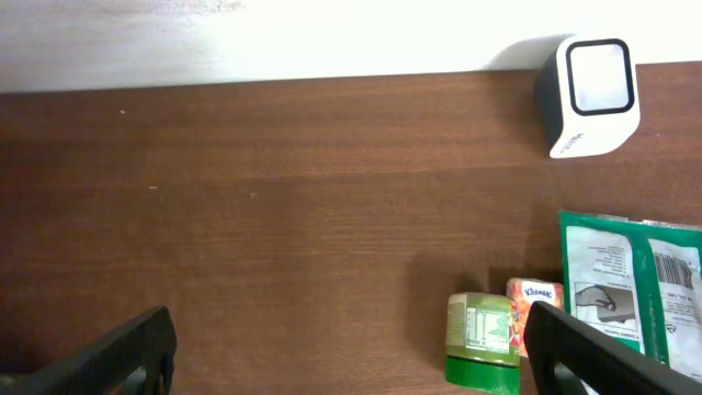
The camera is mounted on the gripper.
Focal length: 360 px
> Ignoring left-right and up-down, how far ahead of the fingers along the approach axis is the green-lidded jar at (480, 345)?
~157mm
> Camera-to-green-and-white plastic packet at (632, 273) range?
~354mm
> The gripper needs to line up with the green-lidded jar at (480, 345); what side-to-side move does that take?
right: 116mm
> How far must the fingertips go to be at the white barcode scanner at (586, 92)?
~431mm
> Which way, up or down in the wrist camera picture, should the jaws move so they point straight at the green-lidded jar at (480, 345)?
down
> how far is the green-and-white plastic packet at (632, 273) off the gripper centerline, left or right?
right: 282mm
